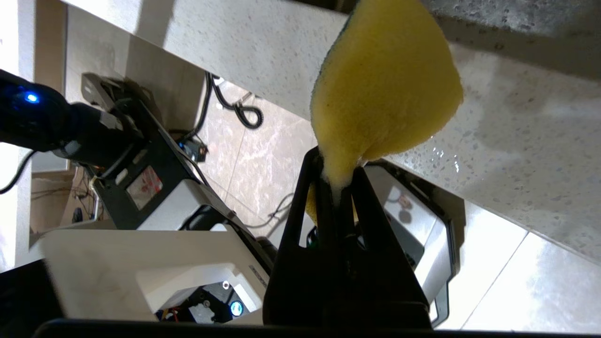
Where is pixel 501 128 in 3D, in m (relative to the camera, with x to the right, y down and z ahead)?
(0.143, -0.031, 0.214)

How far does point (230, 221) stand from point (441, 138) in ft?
1.018

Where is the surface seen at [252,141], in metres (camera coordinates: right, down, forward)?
(-0.241, -0.152, 1.525)

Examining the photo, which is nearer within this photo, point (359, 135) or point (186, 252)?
point (359, 135)

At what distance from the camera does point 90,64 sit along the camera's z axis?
2424mm

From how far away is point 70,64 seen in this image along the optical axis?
262.5 centimetres

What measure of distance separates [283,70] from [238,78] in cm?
6.7

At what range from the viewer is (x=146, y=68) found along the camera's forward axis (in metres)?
2.014

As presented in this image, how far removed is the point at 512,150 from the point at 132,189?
505mm

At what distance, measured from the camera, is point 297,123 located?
1.359m

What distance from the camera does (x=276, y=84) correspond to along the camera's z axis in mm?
338

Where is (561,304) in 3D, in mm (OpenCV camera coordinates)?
(780, 398, 896)

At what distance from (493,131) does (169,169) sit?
42.7cm

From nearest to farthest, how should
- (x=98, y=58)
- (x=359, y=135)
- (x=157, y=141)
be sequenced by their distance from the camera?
(x=359, y=135) → (x=157, y=141) → (x=98, y=58)

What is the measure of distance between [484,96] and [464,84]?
17 mm

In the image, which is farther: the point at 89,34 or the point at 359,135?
the point at 89,34

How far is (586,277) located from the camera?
862 mm

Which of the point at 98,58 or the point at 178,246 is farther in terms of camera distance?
the point at 98,58

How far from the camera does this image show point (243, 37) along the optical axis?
36.1 centimetres

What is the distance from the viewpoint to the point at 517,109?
20.7 centimetres

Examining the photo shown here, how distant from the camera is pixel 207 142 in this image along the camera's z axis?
172.3cm

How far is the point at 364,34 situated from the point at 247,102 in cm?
146.3

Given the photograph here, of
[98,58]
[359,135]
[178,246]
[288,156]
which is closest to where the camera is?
[359,135]
